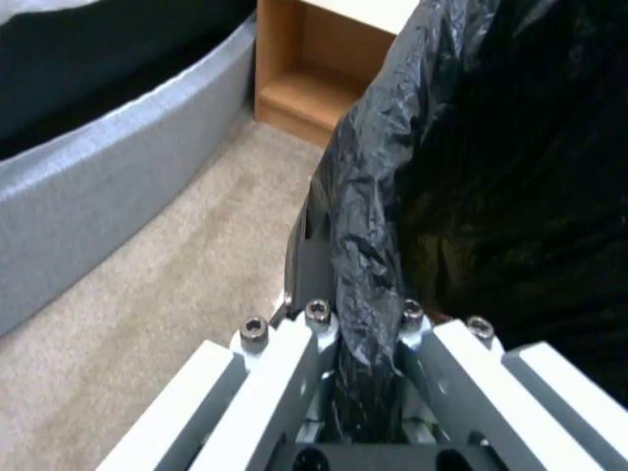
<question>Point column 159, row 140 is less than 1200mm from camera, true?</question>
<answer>Yes</answer>
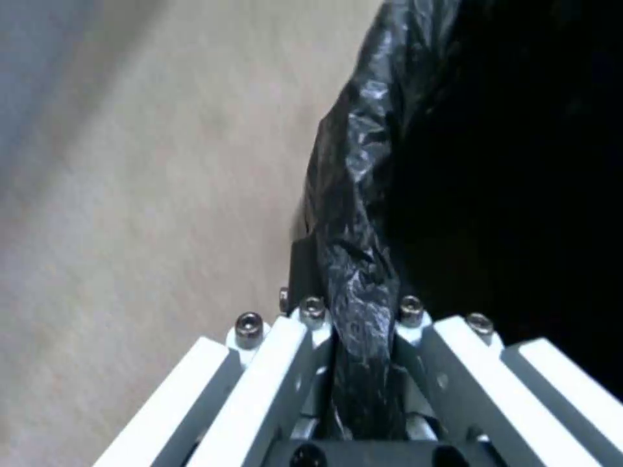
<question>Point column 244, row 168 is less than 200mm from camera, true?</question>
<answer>No</answer>
